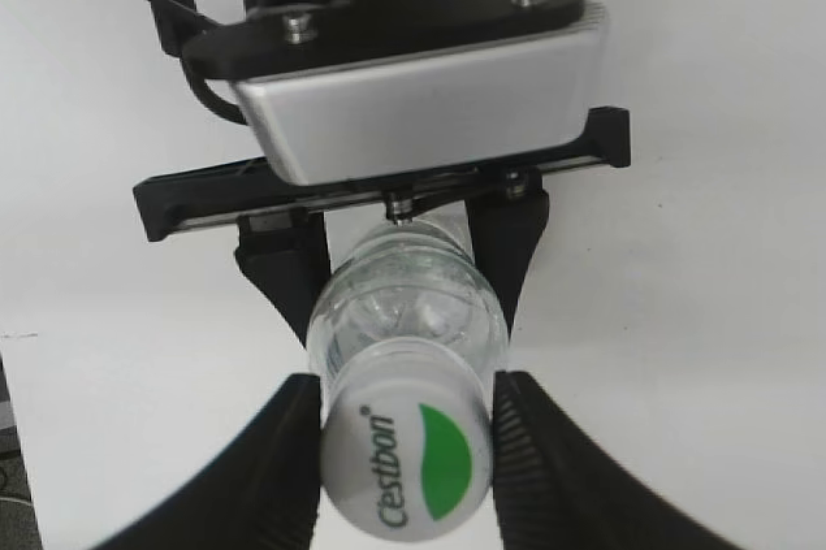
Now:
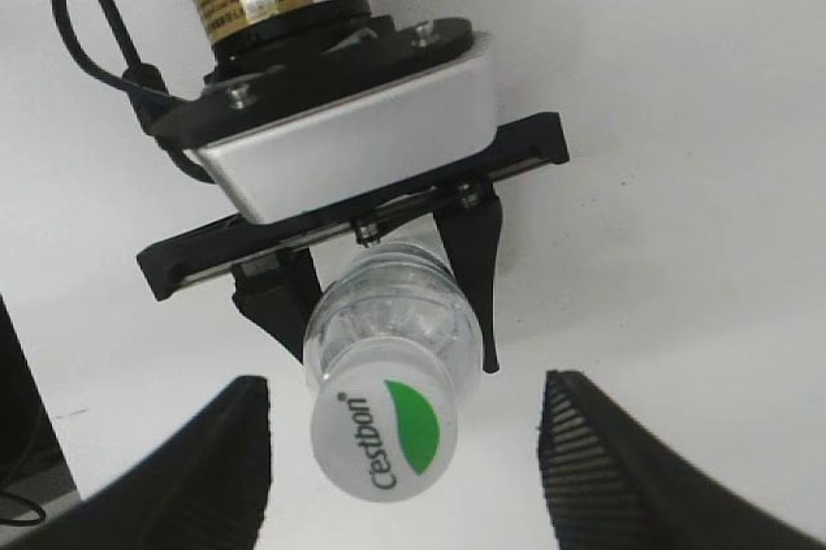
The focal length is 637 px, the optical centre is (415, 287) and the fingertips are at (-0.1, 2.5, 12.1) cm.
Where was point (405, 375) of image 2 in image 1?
[443, 402]
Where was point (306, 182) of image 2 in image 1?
[358, 143]
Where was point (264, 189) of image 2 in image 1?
[307, 143]
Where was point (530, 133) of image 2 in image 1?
[593, 128]
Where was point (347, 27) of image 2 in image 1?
out of view
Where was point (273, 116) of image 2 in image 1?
[335, 59]
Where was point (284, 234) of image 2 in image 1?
[305, 194]
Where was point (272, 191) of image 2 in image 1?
[316, 148]
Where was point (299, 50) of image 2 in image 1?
out of view
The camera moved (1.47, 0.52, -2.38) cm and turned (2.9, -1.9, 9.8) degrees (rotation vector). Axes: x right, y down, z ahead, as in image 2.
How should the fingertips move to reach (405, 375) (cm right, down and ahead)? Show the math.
In image 1: (443, 402)
Lens distortion: small
Corrected for the turn = (443, 402) rotated by (-2.9, 1.9, -9.8) degrees = (487, 427)
Disparity in x = 487 - 405 = 82 px
Pixels from centre = 487 - 415 = 72 px
Depth = (focal length * move right - pixels from centre * move ahead) / disparity = (637 * 1.47 - 72 * (-2.38)) / 82 = (936.39 - (-171.36)) / 82 = 1107.75 / 82 = 13.5 cm
Right of the camera = (x - centre x) * depth / focal length = (405 - 415) * 13.5 / 637 = -0.2 cm
Down from the camera = (y - centre y) * depth / focal length = (375 - 287) * 13.5 / 637 = 1.9 cm
Offset = (right, down, depth) - fingertips = (-0.2, 1.9, 13.5) - (-0.1, 2.5, 12.1) = (-0.1, -0.6, 1.4) cm
Would the fingertips close on that exact spot? no
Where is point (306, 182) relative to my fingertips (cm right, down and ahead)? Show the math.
In image 1: (358, 143)
Lens distortion: small
Corrected for the turn = (358, 143) rotated by (-2.9, 1.9, -9.8) degrees = (359, 187)
Disparity in x = 359 - 306 = 53 px
Pixels from centre = 359 - 415 = -56 px
Depth = (focal length * move right - pixels from centre * move ahead) / disparity = (637 * 1.47 - (-56) * (-2.38)) / 53 = (936.39 - 133.28) / 53 = 803.11 / 53 = 15.2 cm
Right of the camera = (x - centre x) * depth / focal length = (306 - 415) * 15.2 / 637 = -2.6 cm
Down from the camera = (y - centre y) * depth / focal length = (182 - 287) * 15.2 / 637 = -2.5 cm
Offset = (right, down, depth) - fingertips = (-2.6, -2.5, 15.2) - (-0.1, 2.5, 12.1) = (-2.5, -5.0, 3.1) cm
Would the fingertips close on that exact spot? no
